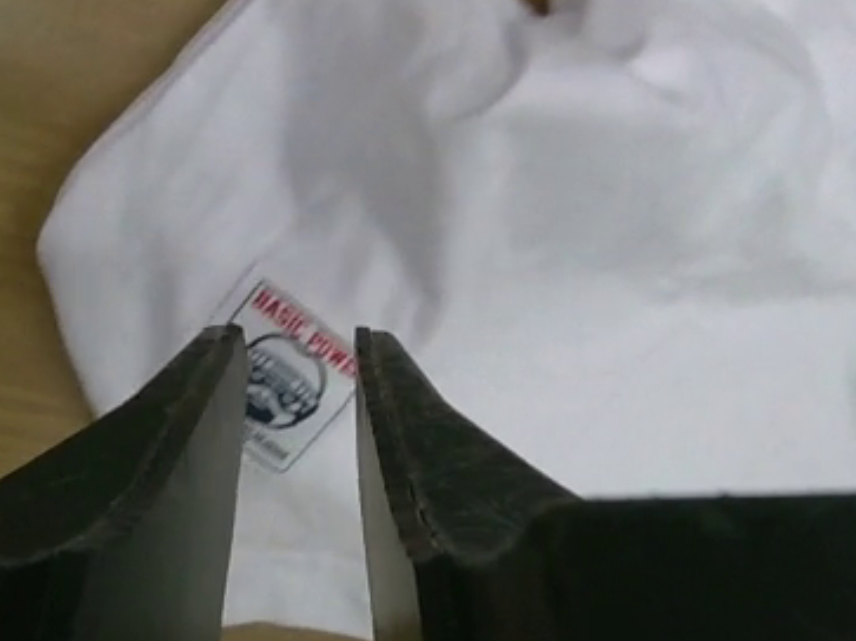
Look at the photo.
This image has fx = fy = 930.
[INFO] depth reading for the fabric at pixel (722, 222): 10.1 in.
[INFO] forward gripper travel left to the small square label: 1.5 in.
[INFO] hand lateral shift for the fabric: Right 4.5 in.
